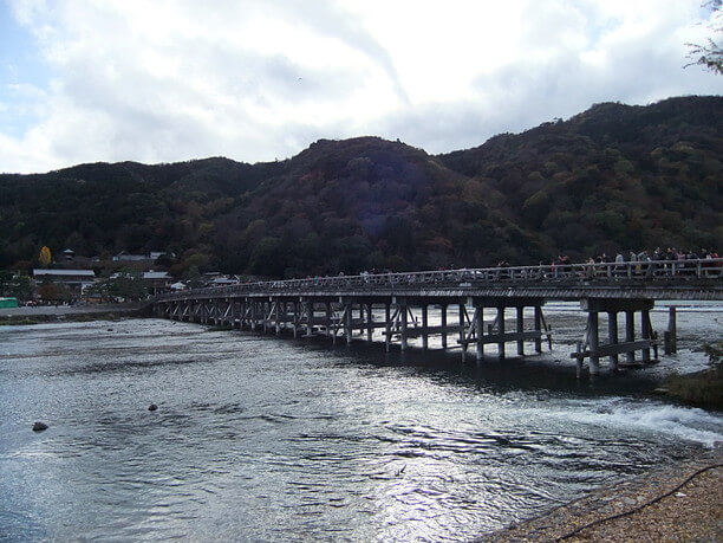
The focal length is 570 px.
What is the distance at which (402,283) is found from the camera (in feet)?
110

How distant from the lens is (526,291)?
80.0 feet

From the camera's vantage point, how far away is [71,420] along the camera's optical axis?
1884 cm

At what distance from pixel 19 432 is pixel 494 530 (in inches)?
592

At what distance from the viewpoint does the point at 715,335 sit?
1347 inches

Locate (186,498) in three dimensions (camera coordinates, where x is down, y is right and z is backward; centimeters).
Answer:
(459, -355, -1155)

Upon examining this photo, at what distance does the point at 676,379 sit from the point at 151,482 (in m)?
16.0

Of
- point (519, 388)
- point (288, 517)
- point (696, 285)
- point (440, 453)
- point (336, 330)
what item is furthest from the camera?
point (336, 330)

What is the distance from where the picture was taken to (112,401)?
71.6 feet

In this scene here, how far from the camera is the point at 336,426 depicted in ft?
55.1

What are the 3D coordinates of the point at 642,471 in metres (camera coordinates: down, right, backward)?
(4.07, 5.72, -11.62)

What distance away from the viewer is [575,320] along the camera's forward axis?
52.7 metres

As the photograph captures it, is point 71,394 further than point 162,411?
Yes

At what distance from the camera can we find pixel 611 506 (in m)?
9.60

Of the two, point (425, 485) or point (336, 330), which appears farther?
point (336, 330)

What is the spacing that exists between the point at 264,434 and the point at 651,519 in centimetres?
1038

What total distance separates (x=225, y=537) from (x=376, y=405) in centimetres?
1009

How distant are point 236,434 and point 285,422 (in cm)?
166

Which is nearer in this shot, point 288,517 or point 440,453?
point 288,517

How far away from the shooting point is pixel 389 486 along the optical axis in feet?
38.5

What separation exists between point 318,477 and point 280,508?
5.43ft

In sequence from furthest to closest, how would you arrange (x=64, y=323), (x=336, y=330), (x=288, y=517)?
(x=64, y=323), (x=336, y=330), (x=288, y=517)

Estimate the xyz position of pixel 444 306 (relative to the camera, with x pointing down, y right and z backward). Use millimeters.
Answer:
(2135, 5018, -34344)
